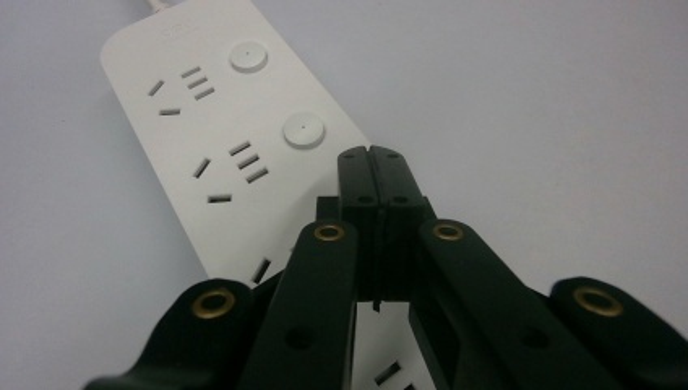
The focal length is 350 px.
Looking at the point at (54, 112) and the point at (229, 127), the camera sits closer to the point at (229, 127).
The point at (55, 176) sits 15.2 centimetres from the camera.
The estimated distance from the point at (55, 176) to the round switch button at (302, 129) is 11.7 centimetres.
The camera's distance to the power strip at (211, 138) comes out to 12.3 centimetres.
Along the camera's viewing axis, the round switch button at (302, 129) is 12.1 centimetres out.
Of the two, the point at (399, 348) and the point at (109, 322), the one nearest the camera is the point at (399, 348).
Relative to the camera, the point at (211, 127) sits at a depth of 12.5 centimetres.
